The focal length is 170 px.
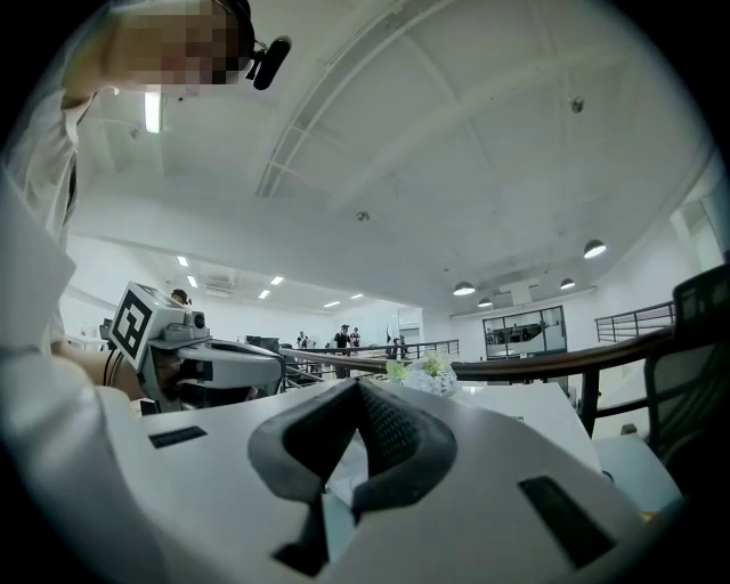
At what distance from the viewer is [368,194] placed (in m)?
2.686

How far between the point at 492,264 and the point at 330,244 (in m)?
4.524

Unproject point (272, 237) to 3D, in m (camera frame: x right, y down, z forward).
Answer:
(-1.421, -0.830, 2.397)

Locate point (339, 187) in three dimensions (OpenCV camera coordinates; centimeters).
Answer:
(-41.1, -170.0, 254.2)

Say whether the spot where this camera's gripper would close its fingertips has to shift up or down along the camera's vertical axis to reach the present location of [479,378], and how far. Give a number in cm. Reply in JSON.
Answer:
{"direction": "down", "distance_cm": 26.8}

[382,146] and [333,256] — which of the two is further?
[333,256]

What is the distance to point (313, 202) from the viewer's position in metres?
2.738

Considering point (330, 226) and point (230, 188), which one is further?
point (330, 226)

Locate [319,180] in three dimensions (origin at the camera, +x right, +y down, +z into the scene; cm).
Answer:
(-70.6, -175.9, 240.6)

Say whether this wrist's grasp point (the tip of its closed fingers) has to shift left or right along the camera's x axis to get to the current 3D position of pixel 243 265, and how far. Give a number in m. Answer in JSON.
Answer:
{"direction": "left", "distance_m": 1.716}

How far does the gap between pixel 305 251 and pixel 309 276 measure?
1.396 feet

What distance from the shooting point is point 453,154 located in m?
1.932

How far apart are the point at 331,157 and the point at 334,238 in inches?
53.46

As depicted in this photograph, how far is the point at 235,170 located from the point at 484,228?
4.640 m

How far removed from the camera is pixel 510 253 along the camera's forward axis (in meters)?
3.814

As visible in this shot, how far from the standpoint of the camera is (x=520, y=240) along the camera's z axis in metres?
3.291

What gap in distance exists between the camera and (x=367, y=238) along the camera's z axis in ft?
11.421

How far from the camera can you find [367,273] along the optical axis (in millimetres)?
3514

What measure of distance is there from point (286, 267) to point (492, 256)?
16.167 ft

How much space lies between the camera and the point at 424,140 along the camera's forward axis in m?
1.805

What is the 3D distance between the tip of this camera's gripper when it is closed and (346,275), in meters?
3.141

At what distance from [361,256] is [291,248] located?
136.8cm

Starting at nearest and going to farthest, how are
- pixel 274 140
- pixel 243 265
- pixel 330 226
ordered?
pixel 274 140 → pixel 243 265 → pixel 330 226

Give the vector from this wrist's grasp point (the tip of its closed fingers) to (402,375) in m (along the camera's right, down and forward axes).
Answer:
(0.062, 0.071, 0.129)

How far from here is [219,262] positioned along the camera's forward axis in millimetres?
1949

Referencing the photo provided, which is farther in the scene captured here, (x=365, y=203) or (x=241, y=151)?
(x=365, y=203)

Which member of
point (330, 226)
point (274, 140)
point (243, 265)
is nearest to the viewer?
point (274, 140)
